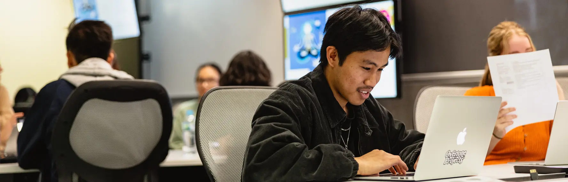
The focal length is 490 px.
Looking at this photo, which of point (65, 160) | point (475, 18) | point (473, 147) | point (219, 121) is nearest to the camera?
point (473, 147)

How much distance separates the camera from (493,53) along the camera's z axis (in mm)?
2133

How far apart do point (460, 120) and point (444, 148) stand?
3.0 inches

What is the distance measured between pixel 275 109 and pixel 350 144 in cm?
37

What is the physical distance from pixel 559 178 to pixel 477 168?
192 mm

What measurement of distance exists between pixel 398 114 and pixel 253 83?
950 mm

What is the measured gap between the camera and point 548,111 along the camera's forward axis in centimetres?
167

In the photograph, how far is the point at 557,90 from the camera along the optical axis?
6.31ft

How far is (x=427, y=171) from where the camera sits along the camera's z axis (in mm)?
1084

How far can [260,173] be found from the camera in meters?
1.11

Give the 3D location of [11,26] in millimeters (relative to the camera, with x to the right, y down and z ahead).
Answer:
(-2605, -612, 4691)

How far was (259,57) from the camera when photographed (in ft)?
10.7

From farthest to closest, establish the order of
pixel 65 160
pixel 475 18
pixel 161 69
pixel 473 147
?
1. pixel 161 69
2. pixel 475 18
3. pixel 65 160
4. pixel 473 147

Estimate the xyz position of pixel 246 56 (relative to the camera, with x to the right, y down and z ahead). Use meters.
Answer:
(-0.24, -0.23, 3.22)

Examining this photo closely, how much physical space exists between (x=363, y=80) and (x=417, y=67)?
1853mm

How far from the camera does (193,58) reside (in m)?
4.64

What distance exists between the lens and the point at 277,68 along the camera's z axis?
4117 mm

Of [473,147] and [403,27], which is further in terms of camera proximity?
[403,27]

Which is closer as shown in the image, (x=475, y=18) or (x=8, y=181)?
(x=8, y=181)

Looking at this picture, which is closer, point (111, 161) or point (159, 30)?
point (111, 161)

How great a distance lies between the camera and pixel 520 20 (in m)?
2.61

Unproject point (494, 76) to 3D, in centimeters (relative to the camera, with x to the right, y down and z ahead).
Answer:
(72, -5, 167)

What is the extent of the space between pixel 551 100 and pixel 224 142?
1.12 meters
